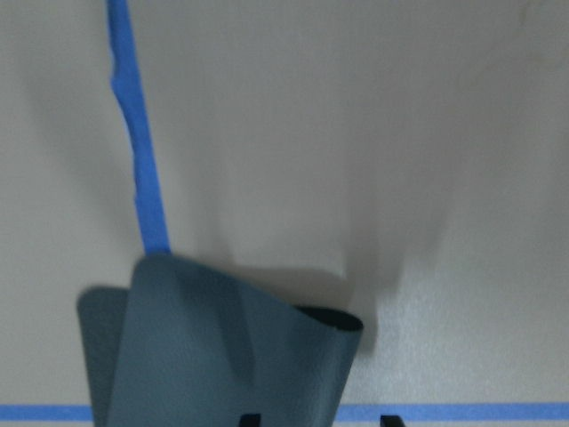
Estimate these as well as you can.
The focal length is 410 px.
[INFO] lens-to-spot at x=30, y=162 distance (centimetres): 14.3
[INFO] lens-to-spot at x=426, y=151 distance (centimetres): 13.6
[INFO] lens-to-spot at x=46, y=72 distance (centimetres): 13.1
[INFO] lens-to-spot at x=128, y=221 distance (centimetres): 15.1
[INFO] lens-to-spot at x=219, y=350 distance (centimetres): 16.4
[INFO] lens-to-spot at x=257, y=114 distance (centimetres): 13.4
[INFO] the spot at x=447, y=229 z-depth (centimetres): 14.7
